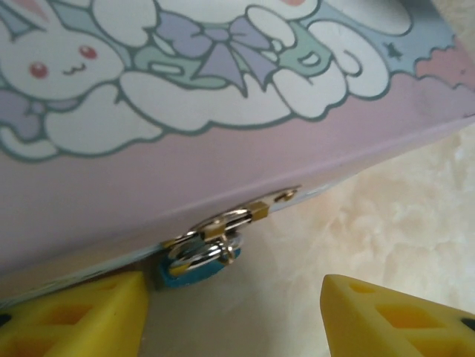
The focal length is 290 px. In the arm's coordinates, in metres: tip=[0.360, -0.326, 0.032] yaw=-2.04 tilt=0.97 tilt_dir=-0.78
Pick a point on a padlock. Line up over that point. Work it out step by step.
Padlock: pixel (192, 273)
Where the gripper would land: (217, 291)
Error right in the image ≈ -0.013 m
Error up in the image ≈ 0.005 m
Image right, in the arm's axes = (cos(yaw), sin(yaw)) = (cos(-2.04), sin(-2.04)) = (-0.452, -0.892)
Image up, in the arm's axes = (-sin(yaw), cos(yaw)) = (0.892, -0.452)
Move = error right × image right + error up × image up = -0.013 × (-0.452, -0.892) + 0.005 × (0.892, -0.452) = (0.010, 0.009) m
New position = tip + move = (0.360, -0.326) + (0.010, 0.009) = (0.370, -0.317) m
Length of the move = √(0.010² + 0.009²) = 0.013 m
Lined up already (within 0.02 m)? 0.013 < 0.02, so yes
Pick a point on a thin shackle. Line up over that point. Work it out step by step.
Thin shackle: pixel (195, 251)
Where the gripper would land: (217, 291)
Error right in the image ≈ -0.016 m
Error up in the image ≈ 0.009 m
Image right, in the arm's axes = (cos(yaw), sin(yaw)) = (cos(-2.04), sin(-2.04)) = (-0.452, -0.892)
Image up, in the arm's axes = (-sin(yaw), cos(yaw)) = (0.892, -0.452)
Move = error right × image right + error up × image up = -0.016 × (-0.452, -0.892) + 0.009 × (0.892, -0.452) = (0.015, 0.010) m
New position = tip + move = (0.360, -0.326) + (0.015, 0.010) = (0.375, -0.316) m
Length of the move = √(0.015² + 0.010²) = 0.018 m
Lined up already (within 0.02 m)? 0.018 < 0.02, so yes
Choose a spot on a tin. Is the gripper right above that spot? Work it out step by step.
Tin: pixel (223, 163)
Where the gripper would land: (217, 291)
Error right in the image ≈ -0.024 m (measured parallel to the ground, though from here the point appears right of the landing spot)
Error up in the image ≈ 0.015 m
Image right, in the arm's axes = (cos(yaw), sin(yaw)) = (cos(-2.04), sin(-2.04)) = (-0.452, -0.892)
Image up, in the arm's axes = (-sin(yaw), cos(yaw)) = (0.892, -0.452)
Move = error right × image right + error up × image up = -0.024 × (-0.452, -0.892) + 0.015 × (0.892, -0.452) = (0.024, 0.015) m
New position = tip + move = (0.360, -0.326) + (0.024, 0.015) = (0.384, -0.311) m
Length of the move = √(0.024² + 0.015²) = 0.028 m
Lined up (within 0.02 m)? 0.028 ≥ 0.02, so no
